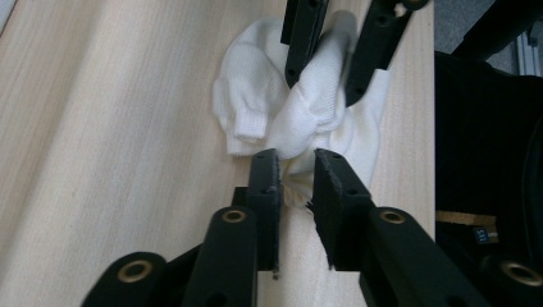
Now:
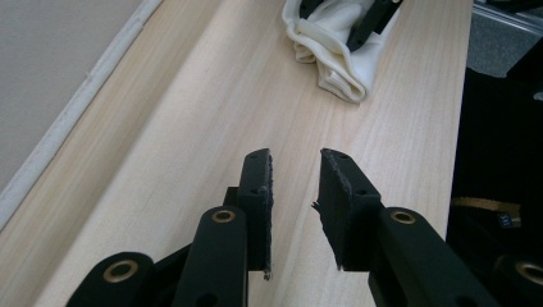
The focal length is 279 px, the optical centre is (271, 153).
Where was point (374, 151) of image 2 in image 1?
hidden
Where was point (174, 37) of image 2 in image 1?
[14, 145]
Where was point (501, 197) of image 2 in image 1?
[475, 209]
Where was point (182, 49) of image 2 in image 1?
[30, 163]
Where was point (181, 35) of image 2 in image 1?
[24, 138]
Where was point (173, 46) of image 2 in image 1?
[14, 161]
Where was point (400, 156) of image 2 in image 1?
hidden
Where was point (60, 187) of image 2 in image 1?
out of view
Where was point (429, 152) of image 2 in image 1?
hidden
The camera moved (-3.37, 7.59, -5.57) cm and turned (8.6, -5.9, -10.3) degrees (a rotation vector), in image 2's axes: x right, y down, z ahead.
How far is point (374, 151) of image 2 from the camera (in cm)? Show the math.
In image 1: hidden, so can't triangulate
Estimated depth ~ 17.4 cm
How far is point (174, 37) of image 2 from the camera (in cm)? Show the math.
In image 1: (14, 145)
Lens distortion: small
Corrected for the turn = (14, 145) rotated by (-8.6, 5.9, 10.3) degrees = (65, 146)
Disparity in x = 65 - 174 = -109 px
Pixels from centre = 65 - 271 = -206 px
Depth = (focal length * move right - pixels from centre * move ahead) / disparity = (279 * (-3.37) - (-206) * (-5.57)) / (-109) = (-940.23 - 1147.42) / (-109) = -2087.65 / (-109) = 19.2 cm
